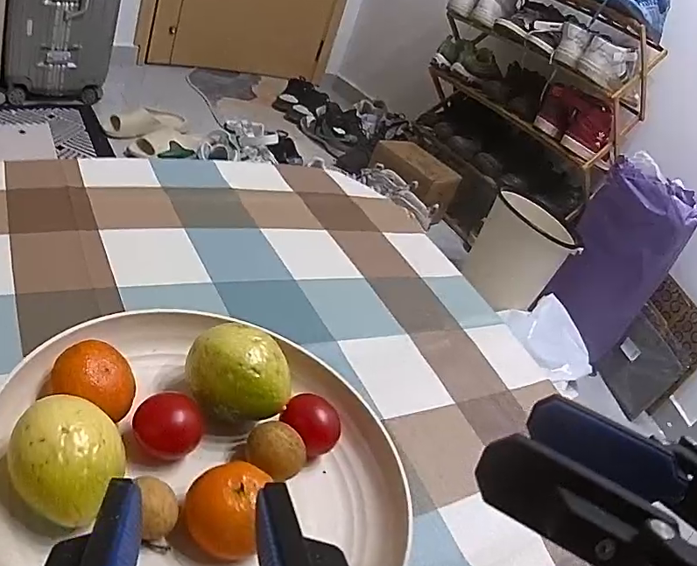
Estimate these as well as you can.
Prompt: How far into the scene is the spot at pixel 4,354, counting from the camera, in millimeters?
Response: 237

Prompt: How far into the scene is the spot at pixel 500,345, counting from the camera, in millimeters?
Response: 441

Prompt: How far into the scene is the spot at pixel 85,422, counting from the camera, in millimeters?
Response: 176

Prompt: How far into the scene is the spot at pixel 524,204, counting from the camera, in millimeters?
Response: 1363

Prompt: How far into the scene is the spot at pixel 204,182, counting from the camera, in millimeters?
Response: 459

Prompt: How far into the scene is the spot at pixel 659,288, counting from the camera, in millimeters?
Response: 1345

